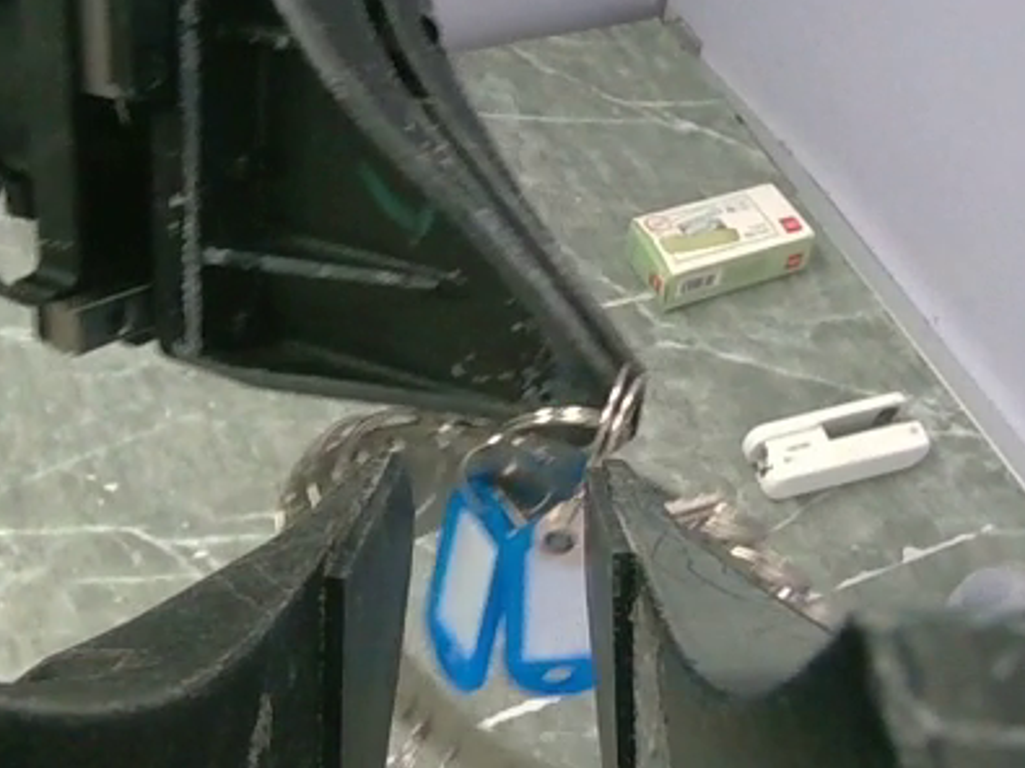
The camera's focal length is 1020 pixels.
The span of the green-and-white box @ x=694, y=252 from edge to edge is 6.1 centimetres.
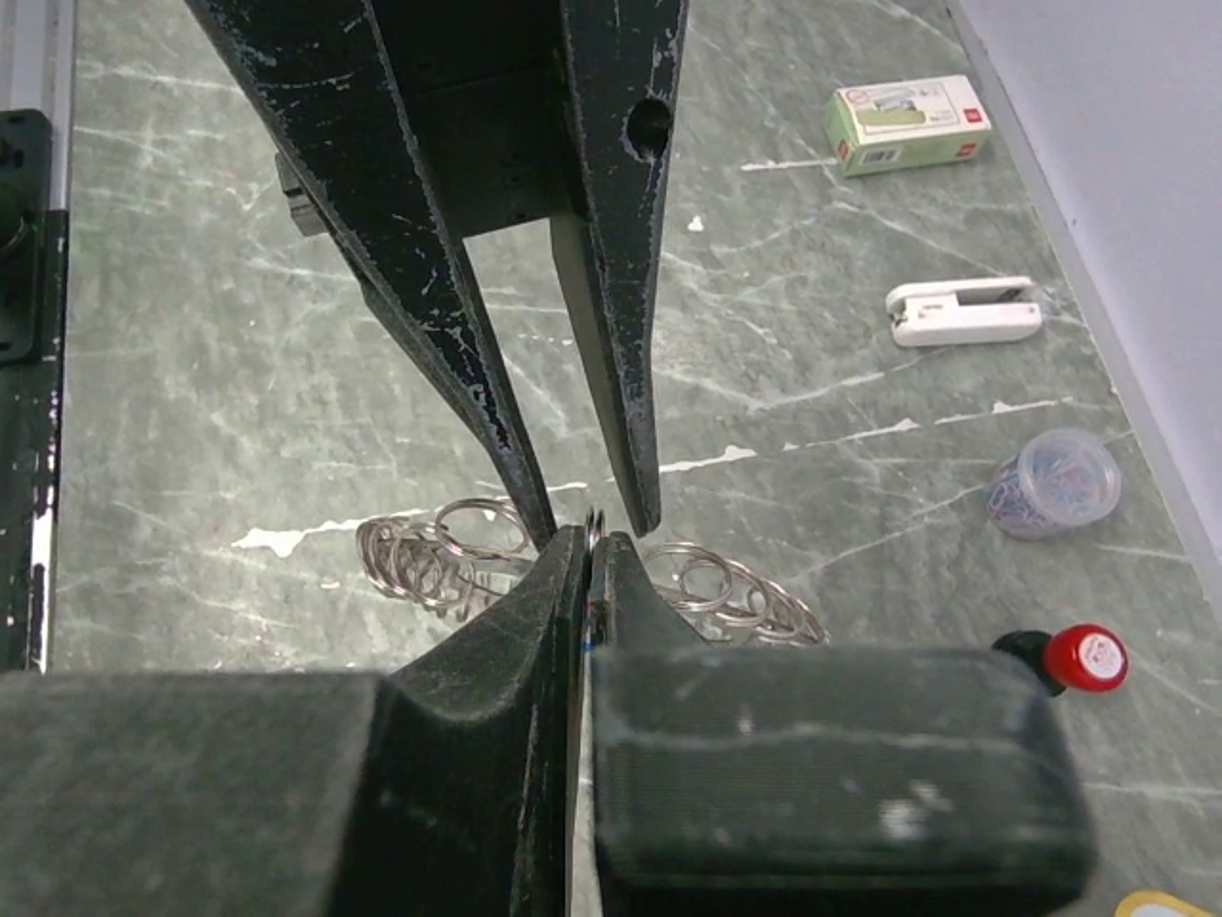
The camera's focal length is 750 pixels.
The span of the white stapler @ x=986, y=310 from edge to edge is 4.3 centimetres.
